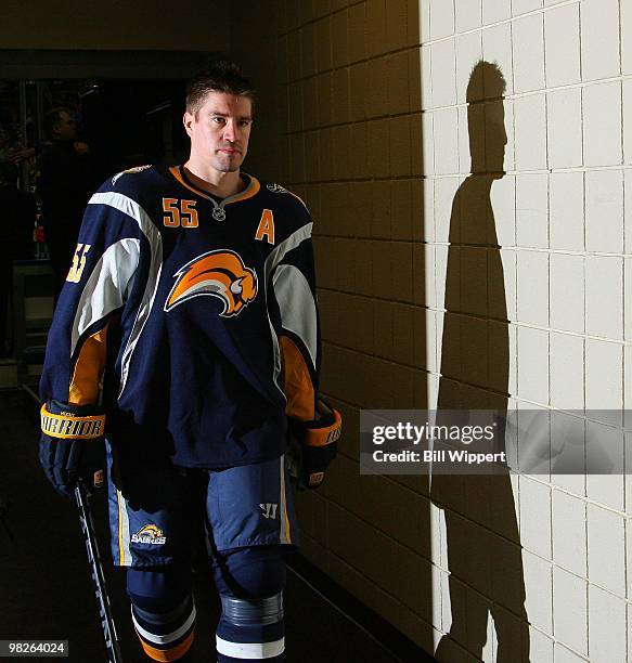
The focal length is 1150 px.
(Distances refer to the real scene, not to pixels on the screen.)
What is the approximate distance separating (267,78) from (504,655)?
7.59 ft

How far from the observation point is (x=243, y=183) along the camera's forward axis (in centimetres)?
279

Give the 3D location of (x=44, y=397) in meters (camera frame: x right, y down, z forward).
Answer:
(-0.63, 0.15, 2.69)

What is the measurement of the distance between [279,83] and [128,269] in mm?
1727

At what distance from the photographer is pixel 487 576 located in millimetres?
2893

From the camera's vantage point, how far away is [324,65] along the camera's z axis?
371 cm

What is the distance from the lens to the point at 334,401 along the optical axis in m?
3.79

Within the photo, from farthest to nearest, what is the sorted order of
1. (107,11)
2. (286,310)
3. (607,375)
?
1. (107,11)
2. (286,310)
3. (607,375)

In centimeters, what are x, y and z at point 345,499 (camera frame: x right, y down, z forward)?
(10, 55, 376)

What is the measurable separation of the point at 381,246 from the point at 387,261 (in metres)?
0.07

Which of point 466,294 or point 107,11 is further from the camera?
point 107,11

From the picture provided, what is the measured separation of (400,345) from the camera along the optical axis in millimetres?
3287

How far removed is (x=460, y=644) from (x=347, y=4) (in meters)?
1.91

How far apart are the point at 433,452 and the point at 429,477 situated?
0.26 feet

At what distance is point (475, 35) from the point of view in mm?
2770

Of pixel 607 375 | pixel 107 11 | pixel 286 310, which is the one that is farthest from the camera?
pixel 107 11

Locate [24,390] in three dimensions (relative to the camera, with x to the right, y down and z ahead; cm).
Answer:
(-181, 37, 712)

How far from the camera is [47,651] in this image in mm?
3318

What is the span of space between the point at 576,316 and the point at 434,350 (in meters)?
0.69

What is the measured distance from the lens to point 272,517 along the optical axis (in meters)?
2.64

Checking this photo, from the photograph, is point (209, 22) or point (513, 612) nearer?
point (513, 612)

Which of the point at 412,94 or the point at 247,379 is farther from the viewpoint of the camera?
the point at 412,94

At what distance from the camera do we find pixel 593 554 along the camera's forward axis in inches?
96.2
